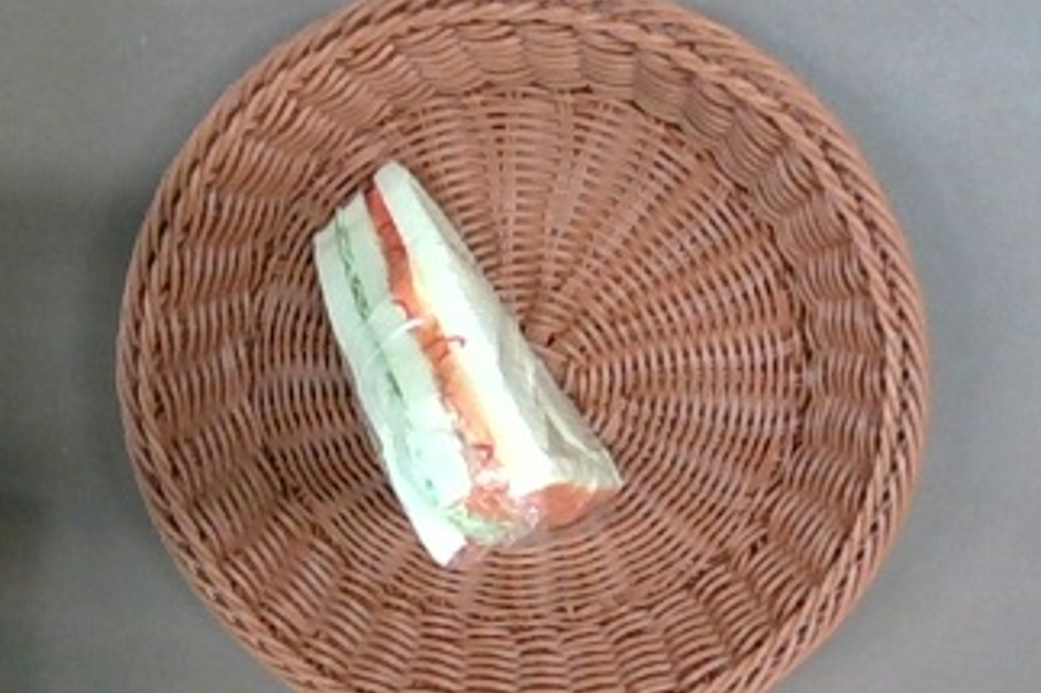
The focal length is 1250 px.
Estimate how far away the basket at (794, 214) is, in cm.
45.5
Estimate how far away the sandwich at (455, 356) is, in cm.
42.1
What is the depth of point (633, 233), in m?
0.47
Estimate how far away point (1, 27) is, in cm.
48.4
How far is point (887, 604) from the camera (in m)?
0.52
